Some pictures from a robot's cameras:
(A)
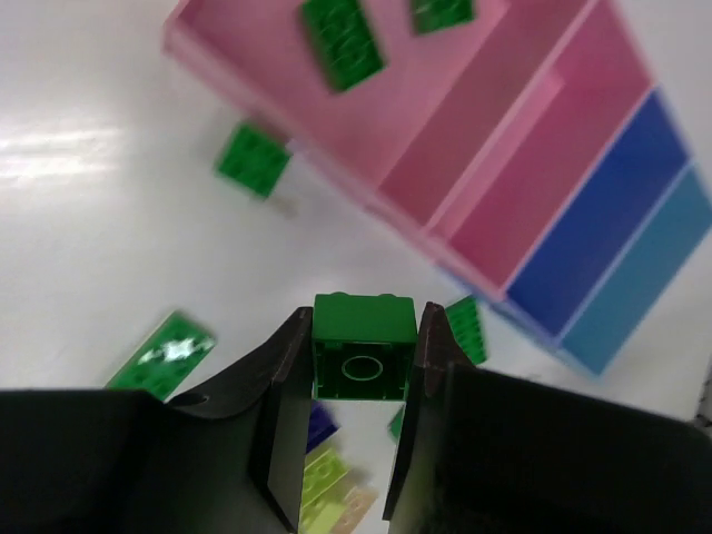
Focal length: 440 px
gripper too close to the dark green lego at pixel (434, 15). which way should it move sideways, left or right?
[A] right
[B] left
B

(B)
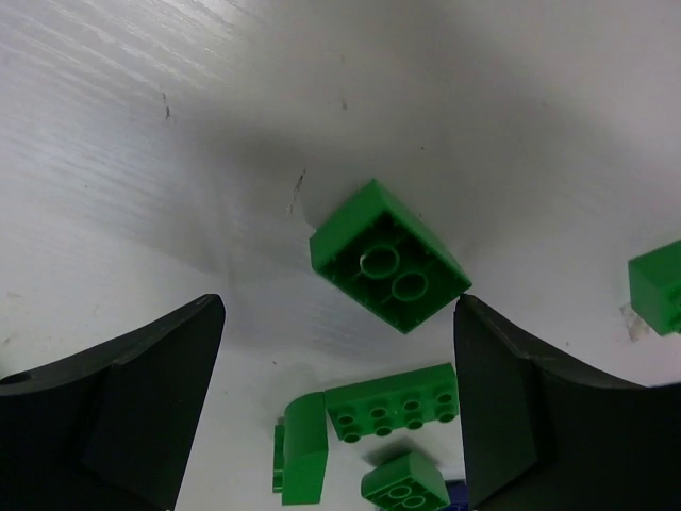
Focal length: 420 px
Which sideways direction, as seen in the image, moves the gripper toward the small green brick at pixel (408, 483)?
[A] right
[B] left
A

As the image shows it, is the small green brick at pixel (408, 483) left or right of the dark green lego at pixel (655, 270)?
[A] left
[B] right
A

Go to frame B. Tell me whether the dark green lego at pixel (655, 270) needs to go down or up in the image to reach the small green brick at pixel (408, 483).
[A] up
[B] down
B

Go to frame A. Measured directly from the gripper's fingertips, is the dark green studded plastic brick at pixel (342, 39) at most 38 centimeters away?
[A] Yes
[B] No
A

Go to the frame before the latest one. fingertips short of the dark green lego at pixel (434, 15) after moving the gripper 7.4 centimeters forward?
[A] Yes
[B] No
A

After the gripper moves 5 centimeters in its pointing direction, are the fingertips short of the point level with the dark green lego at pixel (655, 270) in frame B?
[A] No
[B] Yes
A

